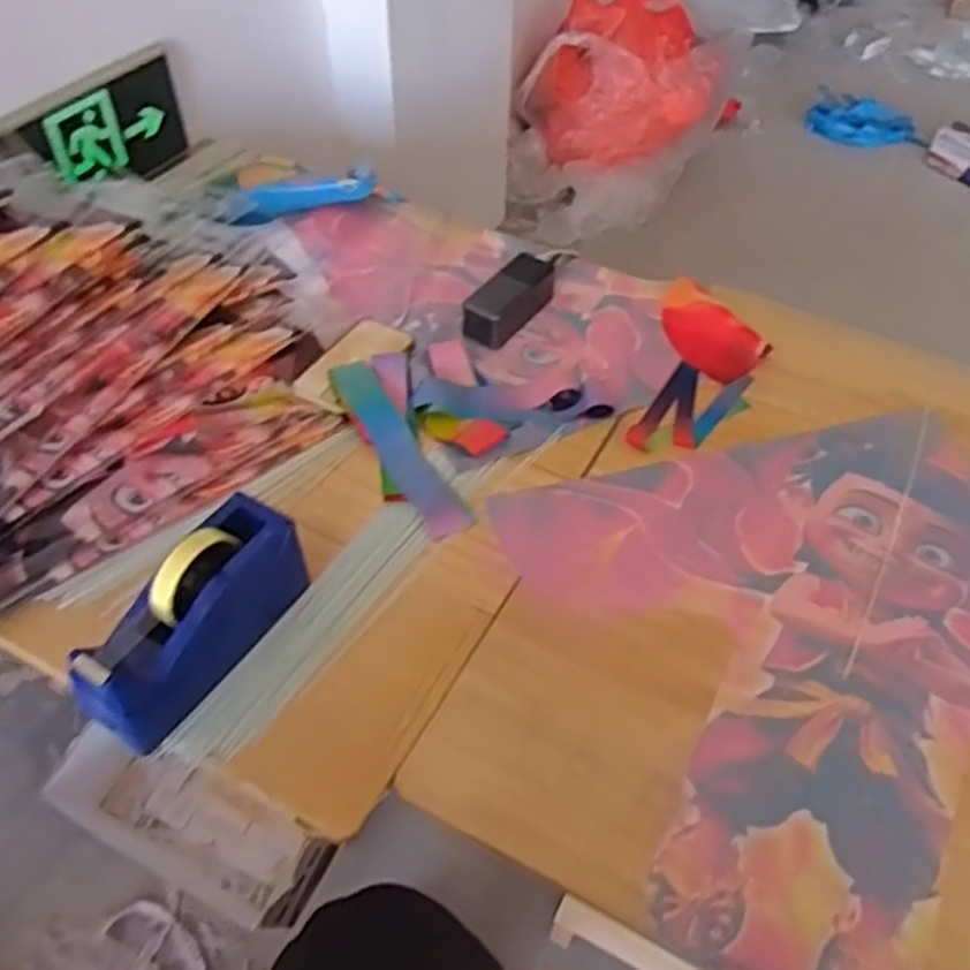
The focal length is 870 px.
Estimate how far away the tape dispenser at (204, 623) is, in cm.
72.3
